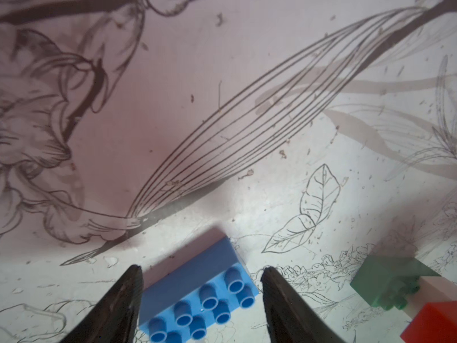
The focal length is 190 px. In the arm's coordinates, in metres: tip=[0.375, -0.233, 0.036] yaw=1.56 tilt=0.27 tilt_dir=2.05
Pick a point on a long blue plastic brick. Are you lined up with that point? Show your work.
Long blue plastic brick: at (194, 298)
Where the gripper would land: (196, 245)
Gap right in the picture ≈ -0.005 m
Gap up in the picture ≈ -0.016 m
Picture right, in the arm's axes = (cos(yaw), sin(yaw)) = (cos(1.56), sin(1.56)) = (0.011, 1.000)
Picture up, in the arm's axes = (-sin(yaw), cos(yaw)) = (-1.000, 0.011)
Move = gap right × picture right + gap up × picture up = -0.005 × (0.011, 1.000) + (-0.016) × (-1.000, 0.011) = (0.016, -0.005) m
New position = tip + move = (0.375, -0.233) + (0.016, -0.005) = (0.391, -0.238) m
Distance to move = √(0.016² + (-0.005)²) = 0.017 m
Lined up (within 0.02 m)? 0.017 < 0.02, so yes
